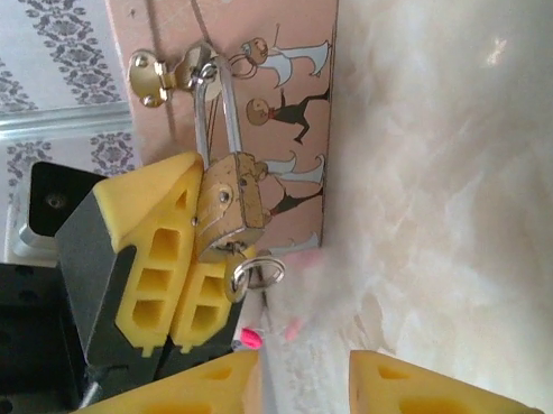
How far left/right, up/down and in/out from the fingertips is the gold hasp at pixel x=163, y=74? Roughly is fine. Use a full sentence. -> In the end effector's own frame, reaching the gold hasp at pixel x=163, y=74 takes a move of 51 mm to the left, 46 mm up and 96 mm forward.
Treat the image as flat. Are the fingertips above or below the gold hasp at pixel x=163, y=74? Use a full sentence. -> In the image, the fingertips are below the gold hasp at pixel x=163, y=74.
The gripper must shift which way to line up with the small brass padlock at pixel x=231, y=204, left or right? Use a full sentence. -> Relative to my fingers, the small brass padlock at pixel x=231, y=204 is on my left.
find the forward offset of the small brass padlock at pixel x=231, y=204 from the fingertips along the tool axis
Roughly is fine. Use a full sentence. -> Depth-wise, along the approach, the small brass padlock at pixel x=231, y=204 lies in front of the fingers by 48 mm.
